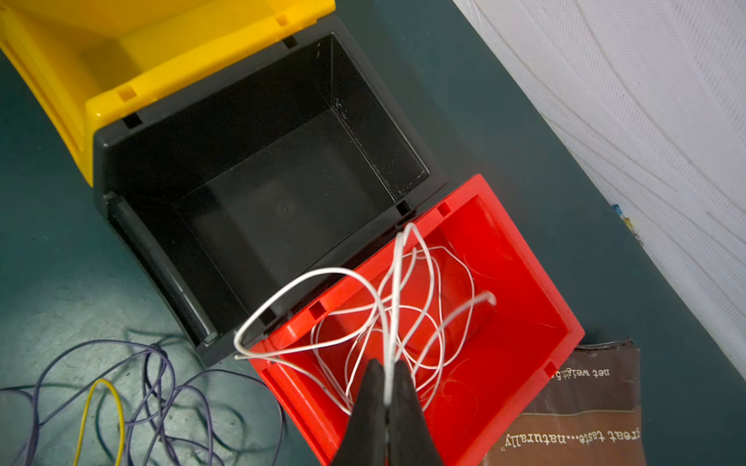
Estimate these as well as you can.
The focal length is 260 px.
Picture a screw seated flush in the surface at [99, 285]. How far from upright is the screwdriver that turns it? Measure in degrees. 0
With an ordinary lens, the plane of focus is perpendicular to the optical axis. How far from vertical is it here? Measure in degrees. 76
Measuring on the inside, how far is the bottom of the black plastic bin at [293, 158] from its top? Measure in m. 0.080
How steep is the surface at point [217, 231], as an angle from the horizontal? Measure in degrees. 3
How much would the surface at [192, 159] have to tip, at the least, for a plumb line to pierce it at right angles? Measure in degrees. 89
